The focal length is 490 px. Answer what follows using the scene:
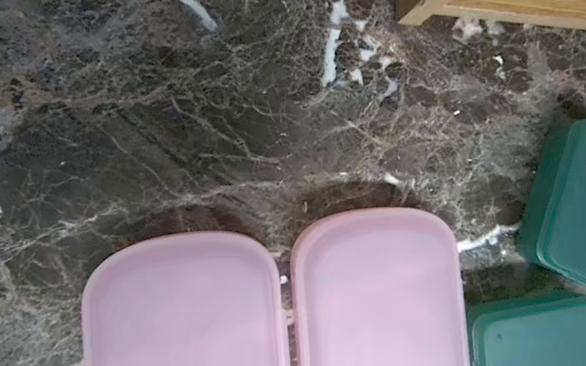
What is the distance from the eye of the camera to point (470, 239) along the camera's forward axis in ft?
0.770

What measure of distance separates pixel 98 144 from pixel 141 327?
0.072 m

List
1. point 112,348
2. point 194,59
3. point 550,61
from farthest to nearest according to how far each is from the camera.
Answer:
point 550,61 > point 194,59 > point 112,348

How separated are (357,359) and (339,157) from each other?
8.2 cm

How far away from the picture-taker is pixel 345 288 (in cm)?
20.4

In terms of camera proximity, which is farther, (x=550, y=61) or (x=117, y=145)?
(x=550, y=61)

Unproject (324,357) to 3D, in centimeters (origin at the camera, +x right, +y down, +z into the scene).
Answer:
(1.4, 6.6, 20.5)

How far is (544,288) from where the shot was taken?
0.241 meters

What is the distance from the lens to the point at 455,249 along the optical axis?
0.703 feet

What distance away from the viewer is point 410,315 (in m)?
0.209

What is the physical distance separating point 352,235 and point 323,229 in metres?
0.012

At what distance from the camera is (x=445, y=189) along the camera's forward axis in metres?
0.233

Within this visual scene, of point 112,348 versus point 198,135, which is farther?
point 198,135

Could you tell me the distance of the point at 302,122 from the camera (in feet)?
0.733

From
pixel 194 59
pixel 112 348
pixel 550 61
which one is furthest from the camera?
pixel 550 61

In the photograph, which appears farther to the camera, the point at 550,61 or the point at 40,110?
the point at 550,61

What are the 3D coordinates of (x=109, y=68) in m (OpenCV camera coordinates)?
(-0.076, -0.046, 0.212)

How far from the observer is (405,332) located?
209 millimetres

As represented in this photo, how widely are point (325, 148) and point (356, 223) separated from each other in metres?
0.038

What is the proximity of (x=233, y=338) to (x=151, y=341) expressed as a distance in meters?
0.030

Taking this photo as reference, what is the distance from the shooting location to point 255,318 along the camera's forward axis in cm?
20.3

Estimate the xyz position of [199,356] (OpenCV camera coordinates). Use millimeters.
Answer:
(-35, 61, 198)

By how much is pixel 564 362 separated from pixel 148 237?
18.9 cm
